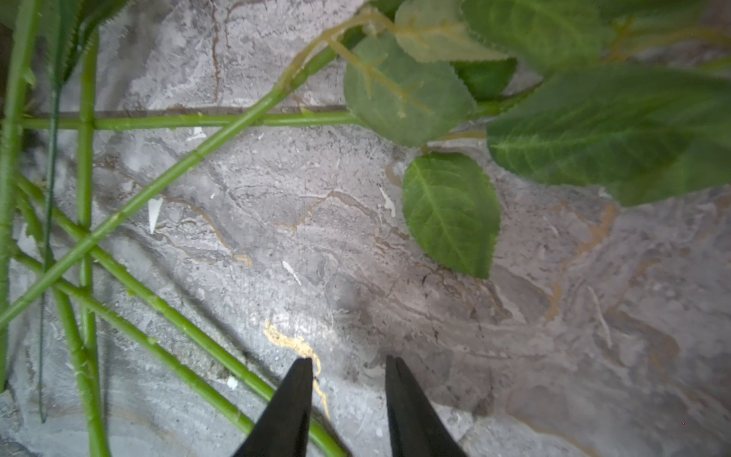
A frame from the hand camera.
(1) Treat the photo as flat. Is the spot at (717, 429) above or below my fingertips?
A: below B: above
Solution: A
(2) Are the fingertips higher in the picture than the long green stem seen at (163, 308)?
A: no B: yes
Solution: A
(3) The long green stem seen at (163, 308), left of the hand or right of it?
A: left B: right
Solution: A
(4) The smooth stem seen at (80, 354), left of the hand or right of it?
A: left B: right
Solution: A
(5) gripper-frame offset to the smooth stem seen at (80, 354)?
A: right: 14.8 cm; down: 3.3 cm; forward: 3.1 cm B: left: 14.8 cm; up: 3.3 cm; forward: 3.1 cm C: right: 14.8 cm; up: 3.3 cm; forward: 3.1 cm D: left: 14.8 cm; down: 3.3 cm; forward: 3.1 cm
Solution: D
